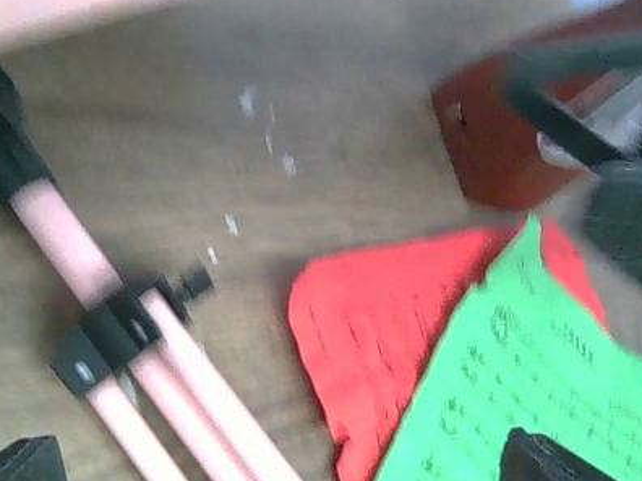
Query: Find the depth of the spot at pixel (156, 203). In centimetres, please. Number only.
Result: 31.8
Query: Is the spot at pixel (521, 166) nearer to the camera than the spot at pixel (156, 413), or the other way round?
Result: spot at pixel (156, 413)
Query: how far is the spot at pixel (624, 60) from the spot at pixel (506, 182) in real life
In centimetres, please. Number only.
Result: 26.2
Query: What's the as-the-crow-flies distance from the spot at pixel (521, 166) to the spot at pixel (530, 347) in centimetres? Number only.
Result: 12.5
